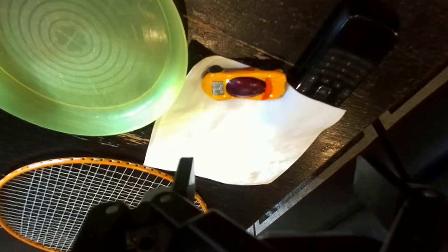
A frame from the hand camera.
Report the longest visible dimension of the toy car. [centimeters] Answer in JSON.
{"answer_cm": 7.4}
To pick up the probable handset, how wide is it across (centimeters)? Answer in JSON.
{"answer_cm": 5.7}
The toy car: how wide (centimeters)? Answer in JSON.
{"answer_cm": 2.7}
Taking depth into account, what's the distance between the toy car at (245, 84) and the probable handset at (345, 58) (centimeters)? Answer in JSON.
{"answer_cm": 8.3}
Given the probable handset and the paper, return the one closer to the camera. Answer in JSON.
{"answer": "probable handset"}
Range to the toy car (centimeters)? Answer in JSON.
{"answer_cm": 26.2}
